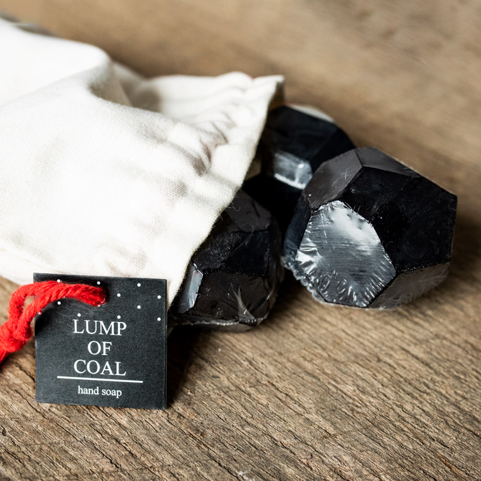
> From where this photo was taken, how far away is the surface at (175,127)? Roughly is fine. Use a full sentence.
The surface at (175,127) appears at a camera distance of 26 centimetres.
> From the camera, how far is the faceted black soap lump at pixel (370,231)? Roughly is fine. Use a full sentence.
The faceted black soap lump at pixel (370,231) sits 24 centimetres from the camera.
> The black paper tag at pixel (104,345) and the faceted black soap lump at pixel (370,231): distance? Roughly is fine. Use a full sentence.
The estimated distance from the faceted black soap lump at pixel (370,231) to the black paper tag at pixel (104,345) is 9 centimetres.
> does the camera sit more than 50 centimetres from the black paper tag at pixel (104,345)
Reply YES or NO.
NO
